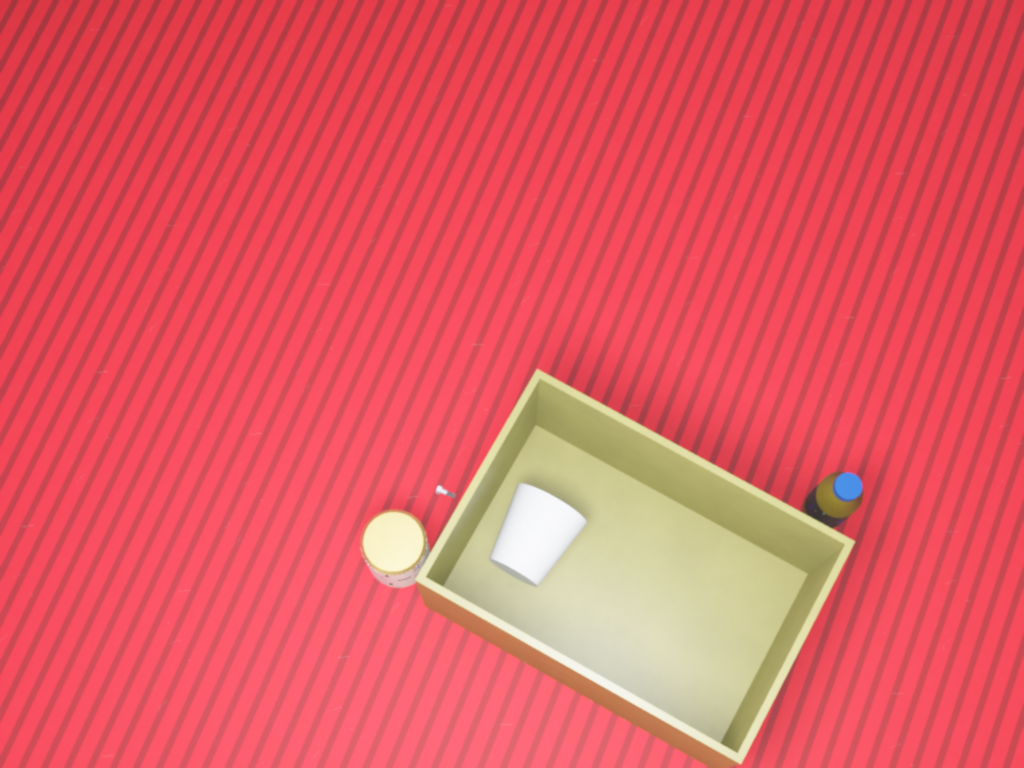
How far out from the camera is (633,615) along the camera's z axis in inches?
75.68

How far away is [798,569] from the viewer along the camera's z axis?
6.355ft

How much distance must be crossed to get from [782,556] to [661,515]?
0.486ft

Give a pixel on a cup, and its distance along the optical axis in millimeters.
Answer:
[534, 534], 1860 millimeters

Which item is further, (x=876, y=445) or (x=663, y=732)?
(x=876, y=445)

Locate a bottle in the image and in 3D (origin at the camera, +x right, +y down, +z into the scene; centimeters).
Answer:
(834, 499), at (35.9, 12.8, 184.0)

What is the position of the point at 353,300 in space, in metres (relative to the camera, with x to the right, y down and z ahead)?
(-0.194, -0.102, 2.020)

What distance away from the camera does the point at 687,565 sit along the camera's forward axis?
1.94 metres

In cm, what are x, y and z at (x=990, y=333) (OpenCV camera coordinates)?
(58.3, -6.2, 201.5)

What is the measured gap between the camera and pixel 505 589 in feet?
6.33

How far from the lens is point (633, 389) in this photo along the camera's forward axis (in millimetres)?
1994

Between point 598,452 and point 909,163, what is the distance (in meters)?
0.55

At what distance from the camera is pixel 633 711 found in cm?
175.7

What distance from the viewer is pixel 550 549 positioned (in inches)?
73.50

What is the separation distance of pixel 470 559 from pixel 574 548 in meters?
0.12

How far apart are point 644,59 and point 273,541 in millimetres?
765

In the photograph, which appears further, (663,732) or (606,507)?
(606,507)

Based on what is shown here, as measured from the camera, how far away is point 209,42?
210.6 centimetres
